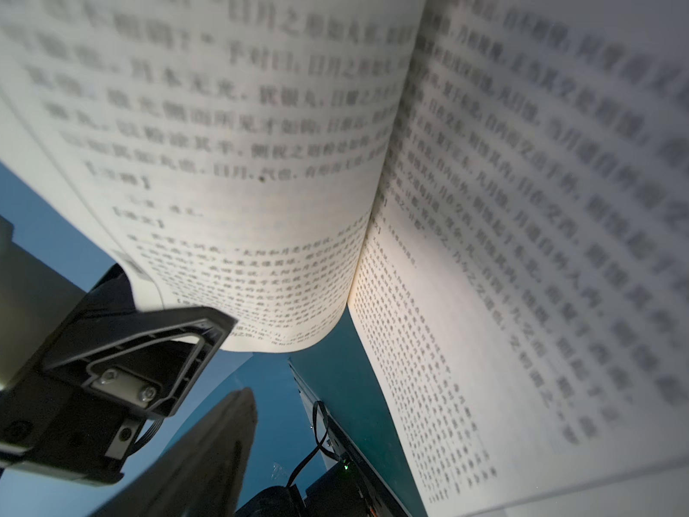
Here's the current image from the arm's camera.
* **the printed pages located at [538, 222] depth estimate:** 6.0 centimetres
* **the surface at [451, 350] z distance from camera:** 10.6 centimetres
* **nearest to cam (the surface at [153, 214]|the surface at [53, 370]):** the surface at [153, 214]
